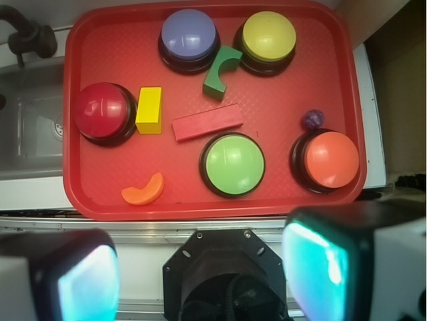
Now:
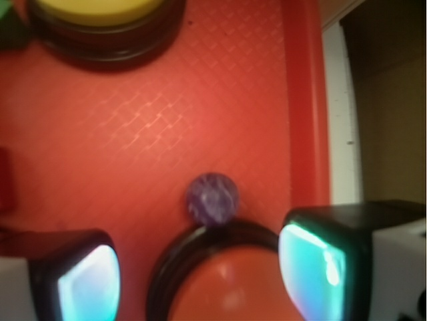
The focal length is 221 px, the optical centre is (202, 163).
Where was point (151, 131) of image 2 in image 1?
[285, 98]
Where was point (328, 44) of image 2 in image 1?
[357, 53]
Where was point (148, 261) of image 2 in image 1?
[288, 147]
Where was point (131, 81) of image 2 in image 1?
[276, 80]
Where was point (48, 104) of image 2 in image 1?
[248, 90]
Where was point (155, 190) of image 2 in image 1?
[289, 120]
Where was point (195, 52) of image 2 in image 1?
[298, 66]
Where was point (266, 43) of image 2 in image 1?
[328, 58]
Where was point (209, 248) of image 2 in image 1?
[315, 133]
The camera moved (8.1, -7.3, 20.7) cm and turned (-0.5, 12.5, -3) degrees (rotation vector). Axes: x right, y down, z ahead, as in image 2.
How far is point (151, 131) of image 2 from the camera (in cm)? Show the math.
Same point in image 1: (285, 98)
Lens distortion: small
With the camera's turn undone = (285, 98) rotated by (0.5, -12.5, 3) degrees = (237, 103)
Parallax in x = 237 - 151 = 86 px
Pixels from centre = 237 - 202 = 35 px
Depth = (focal length * move right - pixels from centre * move ahead) / parallax = (221 * 8.1 - 35 * 20.7) / 86 = (1790.1 - 724.5) / 86 = 1065.6 / 86 = 12.4 cm
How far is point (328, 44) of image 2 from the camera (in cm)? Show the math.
Same point in image 1: (357, 53)
Lens distortion: too large to triangulate
Estimated depth: about 15.5 cm
